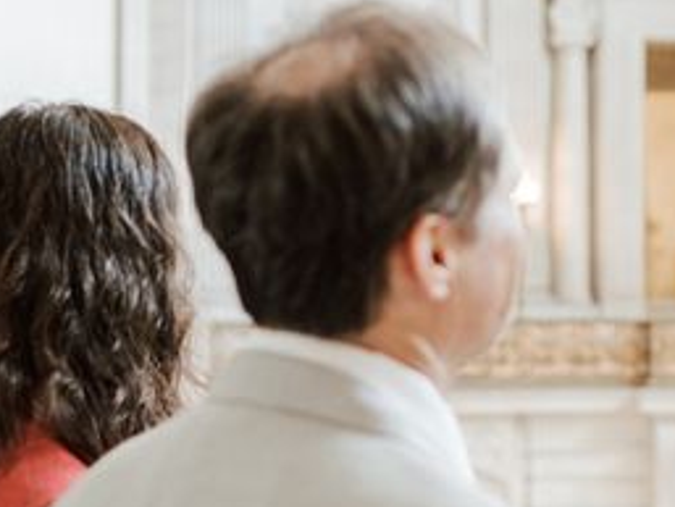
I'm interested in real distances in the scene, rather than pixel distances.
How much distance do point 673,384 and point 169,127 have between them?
19.2 feet

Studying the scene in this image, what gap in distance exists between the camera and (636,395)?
17836 millimetres

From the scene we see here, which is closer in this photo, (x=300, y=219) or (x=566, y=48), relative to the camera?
(x=300, y=219)

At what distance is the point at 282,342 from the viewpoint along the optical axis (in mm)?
1523

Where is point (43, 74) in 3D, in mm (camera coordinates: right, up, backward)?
(-2217, 1356, -13303)

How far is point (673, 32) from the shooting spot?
2026 centimetres

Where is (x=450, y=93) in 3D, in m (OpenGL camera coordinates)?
(0.10, 0.14, -1.49)

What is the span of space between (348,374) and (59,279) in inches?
33.2

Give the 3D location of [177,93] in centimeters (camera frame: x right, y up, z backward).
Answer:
(-163, 165, -1788)

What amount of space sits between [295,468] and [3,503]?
0.83 meters

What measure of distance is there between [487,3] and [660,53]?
4.82m

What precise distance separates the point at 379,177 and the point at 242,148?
5.3 inches

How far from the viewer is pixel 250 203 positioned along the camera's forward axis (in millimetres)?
1521

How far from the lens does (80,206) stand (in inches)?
88.9

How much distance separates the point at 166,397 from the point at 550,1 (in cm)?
1859

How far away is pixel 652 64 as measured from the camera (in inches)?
969

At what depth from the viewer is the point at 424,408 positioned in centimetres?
149

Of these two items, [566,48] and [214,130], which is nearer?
[214,130]

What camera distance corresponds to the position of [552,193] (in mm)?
20424

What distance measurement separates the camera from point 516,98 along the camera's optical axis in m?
20.5
